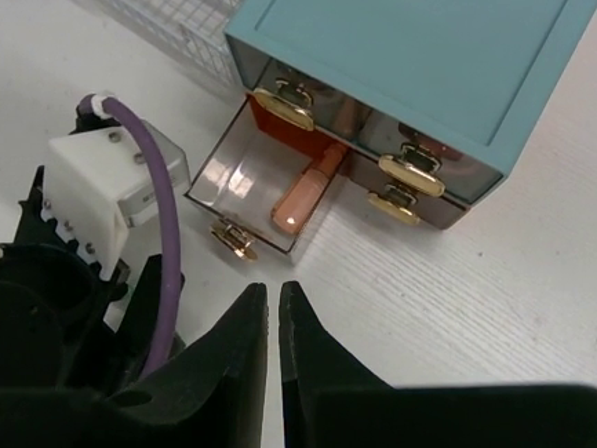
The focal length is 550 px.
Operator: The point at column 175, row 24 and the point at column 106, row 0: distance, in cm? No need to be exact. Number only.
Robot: 7
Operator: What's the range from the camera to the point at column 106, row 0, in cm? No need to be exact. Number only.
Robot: 46
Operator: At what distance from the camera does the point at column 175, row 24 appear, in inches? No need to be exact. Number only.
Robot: 18
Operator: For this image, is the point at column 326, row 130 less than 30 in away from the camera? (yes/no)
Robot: Yes.
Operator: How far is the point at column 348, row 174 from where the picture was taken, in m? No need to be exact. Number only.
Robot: 0.40
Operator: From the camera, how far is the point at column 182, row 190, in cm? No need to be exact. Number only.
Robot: 28
